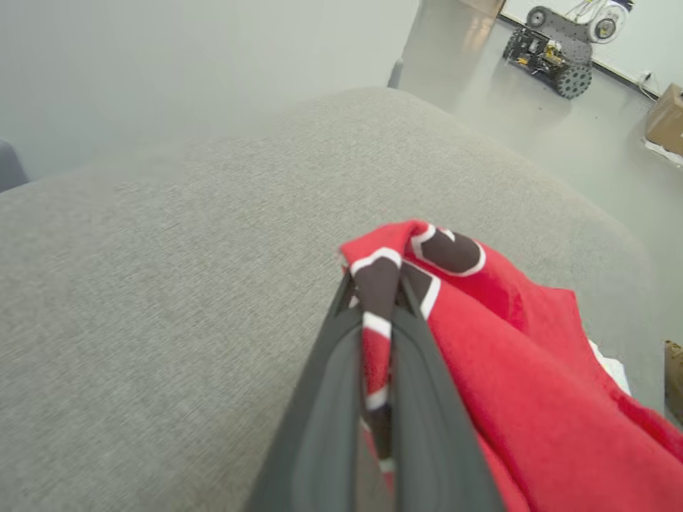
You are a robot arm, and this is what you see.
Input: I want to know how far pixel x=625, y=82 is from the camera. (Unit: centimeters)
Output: 262.9 cm
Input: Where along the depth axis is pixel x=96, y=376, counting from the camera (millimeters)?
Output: 166 mm
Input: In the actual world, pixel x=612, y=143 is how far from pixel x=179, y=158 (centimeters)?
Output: 228.5 cm
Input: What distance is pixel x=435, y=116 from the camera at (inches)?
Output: 19.4 in
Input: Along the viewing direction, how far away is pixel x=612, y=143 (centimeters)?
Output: 178.7 cm
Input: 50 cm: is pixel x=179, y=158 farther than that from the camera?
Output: No
